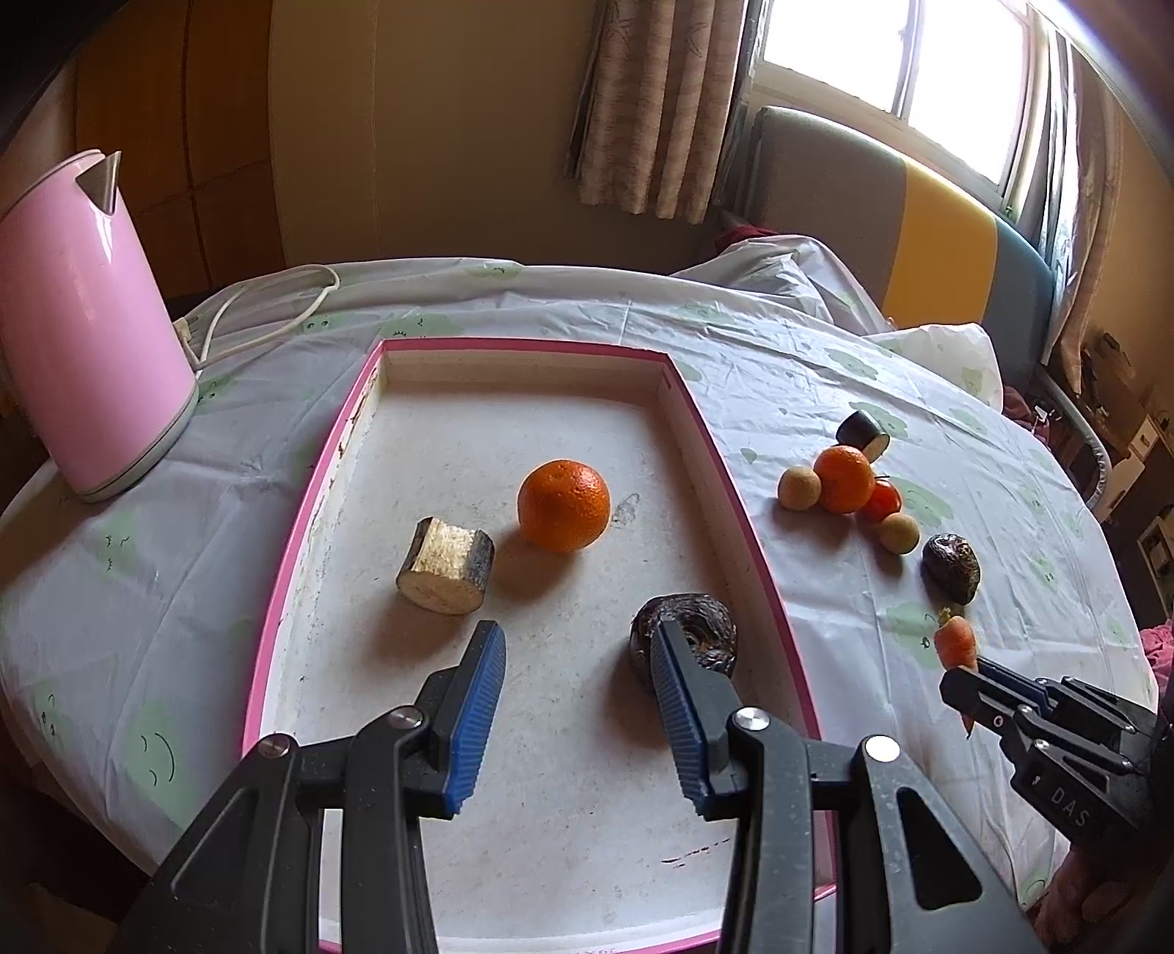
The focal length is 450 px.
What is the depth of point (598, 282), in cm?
38.7
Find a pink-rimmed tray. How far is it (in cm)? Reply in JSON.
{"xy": [577, 846], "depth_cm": 12.0}
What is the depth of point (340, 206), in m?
1.068
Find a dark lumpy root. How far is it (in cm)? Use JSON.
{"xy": [706, 624], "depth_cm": 15.9}
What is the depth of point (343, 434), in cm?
20.2
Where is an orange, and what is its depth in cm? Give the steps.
Location: (564, 501)
Edges: (517, 505), (610, 505)
Size in pixels = 610 - 517 = 93 px
Physical size ≈ 3.8 cm
Distance from the camera = focal length * physical size / size in pixels = 450 * 3.8 / 93 = 18.4 cm
